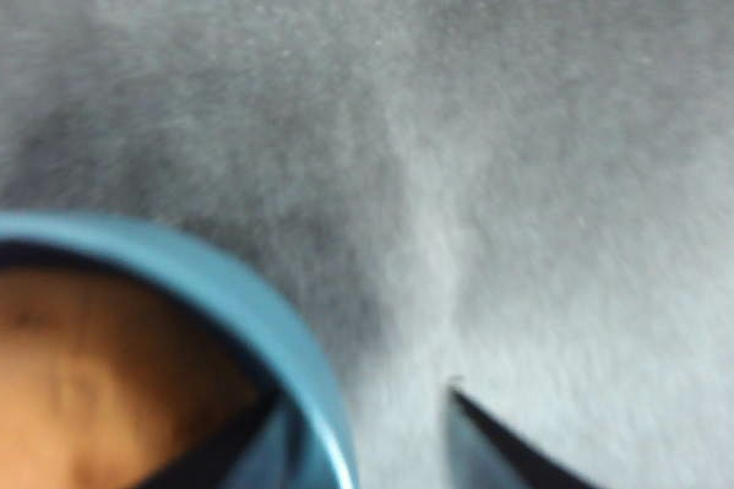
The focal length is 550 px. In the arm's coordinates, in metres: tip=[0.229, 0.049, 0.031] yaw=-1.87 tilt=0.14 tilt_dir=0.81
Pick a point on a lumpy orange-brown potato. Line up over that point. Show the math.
Lumpy orange-brown potato: pixel (99, 382)
Spot straight below the gripper: (372, 399)
Gap right in the picture ≈ -0.050 m
Gap up in the picture ≈ 0.015 m
Picture right, in the arm's axes = (cos(yaw), sin(yaw)) = (cos(-1.87), sin(-1.87)) = (-0.295, -0.956)
Picture up, in the arm's axes = (-sin(yaw), cos(yaw)) = (0.956, -0.295)
Move = gap right × picture right + gap up × picture up = -0.050 × (-0.295, -0.956) + 0.015 × (0.956, -0.295) = (0.029, 0.043) m
Target = tip + move = (0.229, 0.049) + (0.029, 0.043) = (0.258, 0.092) m
Length of the move = √(0.029² + 0.043²) = 0.052 m
Lined up before moving (within 0.02 m)? 0.052 ≥ 0.02, so no
